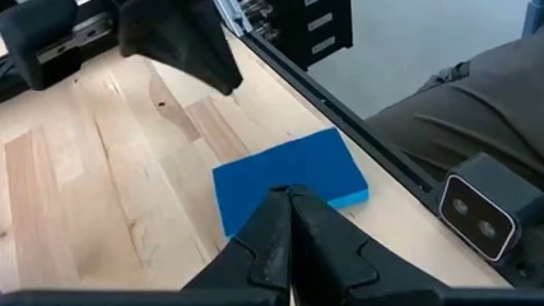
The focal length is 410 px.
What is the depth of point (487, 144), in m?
0.563
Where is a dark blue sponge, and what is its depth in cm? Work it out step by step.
Location: (310, 162)
Edge pixels: (217, 198), (354, 163)
Span in pixels = sqrt((354 - 217)^2 + (198 - 163)^2) = 141 px
Real span: about 10.4 cm
Distance = focal length * real span / span in pixels = 410 * 10.4 / 141 = 30.2 cm
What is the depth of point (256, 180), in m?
0.311
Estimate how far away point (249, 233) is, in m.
0.077
